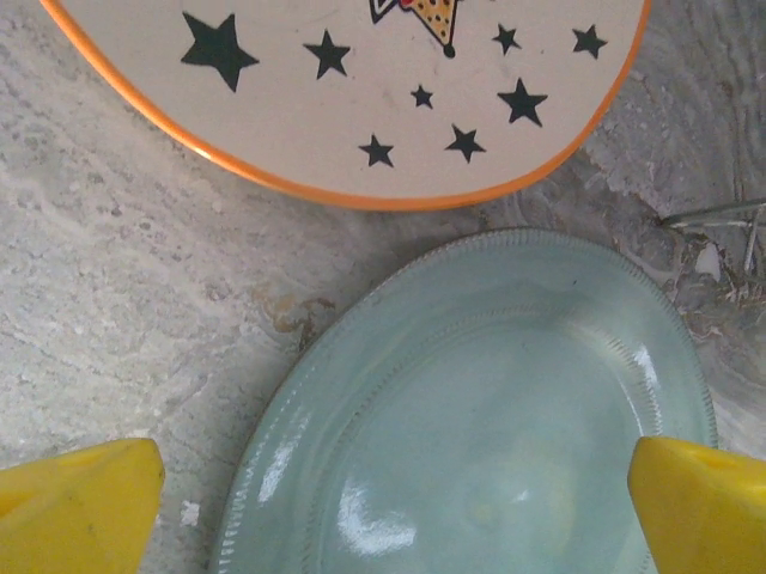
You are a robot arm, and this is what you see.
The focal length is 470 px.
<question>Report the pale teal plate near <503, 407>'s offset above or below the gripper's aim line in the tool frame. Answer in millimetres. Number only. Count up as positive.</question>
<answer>-55</answer>
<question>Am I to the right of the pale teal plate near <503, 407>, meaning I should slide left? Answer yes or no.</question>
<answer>no</answer>
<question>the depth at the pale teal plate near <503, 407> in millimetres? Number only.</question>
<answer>191</answer>
